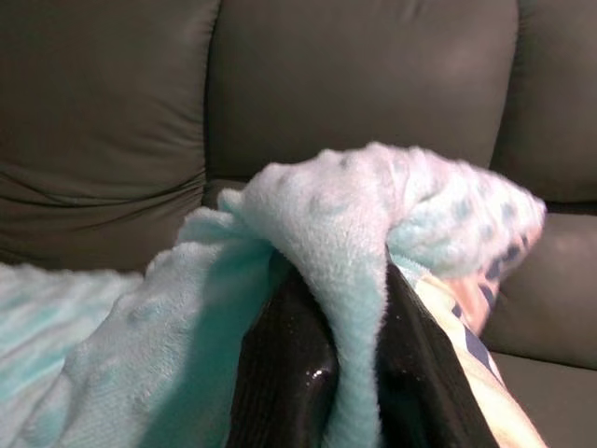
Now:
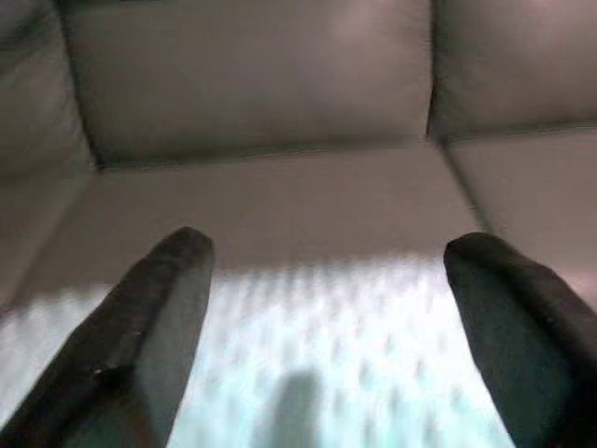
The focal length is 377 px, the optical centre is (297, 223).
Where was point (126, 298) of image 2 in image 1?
on the gripper
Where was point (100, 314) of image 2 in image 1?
on the gripper
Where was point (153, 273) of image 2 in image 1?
on the gripper
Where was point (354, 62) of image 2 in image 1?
hidden
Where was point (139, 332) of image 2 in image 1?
on the gripper
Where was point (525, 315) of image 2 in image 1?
on the gripper
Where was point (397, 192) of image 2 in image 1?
hidden
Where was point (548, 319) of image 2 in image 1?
on the gripper
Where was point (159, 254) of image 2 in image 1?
on the gripper
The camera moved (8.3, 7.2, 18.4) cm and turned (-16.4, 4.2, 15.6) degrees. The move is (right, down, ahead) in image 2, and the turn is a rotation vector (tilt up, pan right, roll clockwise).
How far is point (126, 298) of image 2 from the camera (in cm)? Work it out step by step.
Same point in image 1: it moves with the camera, so can't triangulate
Depth by eye ~ 6.6 cm
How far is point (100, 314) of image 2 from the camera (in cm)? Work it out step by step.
Same point in image 1: it moves with the camera, so can't triangulate
Depth by eye ~ 6.3 cm
